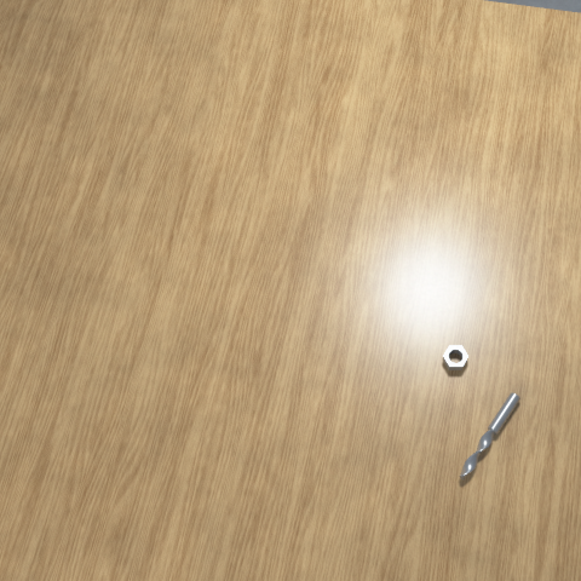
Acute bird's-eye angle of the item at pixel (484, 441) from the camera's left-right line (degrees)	53°
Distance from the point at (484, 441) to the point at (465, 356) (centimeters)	7 cm
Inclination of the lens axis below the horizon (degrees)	66°
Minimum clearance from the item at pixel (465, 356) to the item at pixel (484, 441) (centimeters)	5 cm
